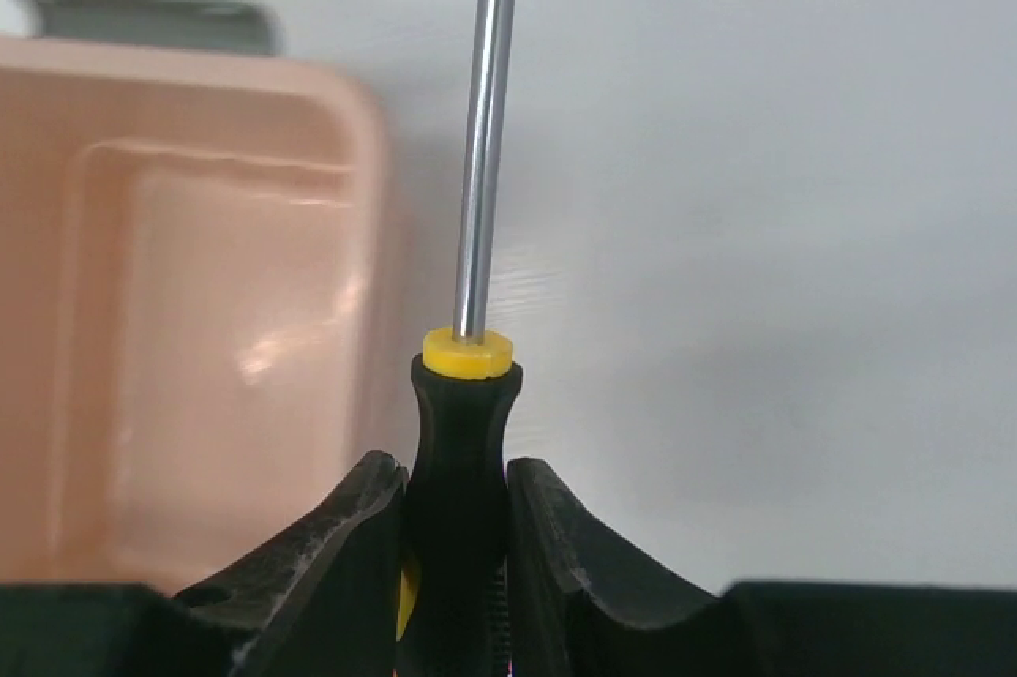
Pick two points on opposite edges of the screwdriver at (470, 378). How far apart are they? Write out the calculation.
Actual size ≈ 2.1 cm
Opposite edges: (411, 376), (520, 381)
Size in the image = √((520 − 411)² + (381 − 376)²) = 109 px
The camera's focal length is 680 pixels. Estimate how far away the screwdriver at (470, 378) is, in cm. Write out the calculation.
Depth = focal length × actual size ÷ size in the image = 680 × 2.1 ÷ 109 = 13.1 cm
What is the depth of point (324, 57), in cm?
37.5
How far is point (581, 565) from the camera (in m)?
0.08
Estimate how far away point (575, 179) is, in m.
0.36
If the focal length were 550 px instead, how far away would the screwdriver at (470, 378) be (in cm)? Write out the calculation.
Depth = focal length × actual size ÷ size in the image = 550 × 2.1 ÷ 109 = 10.6 cm
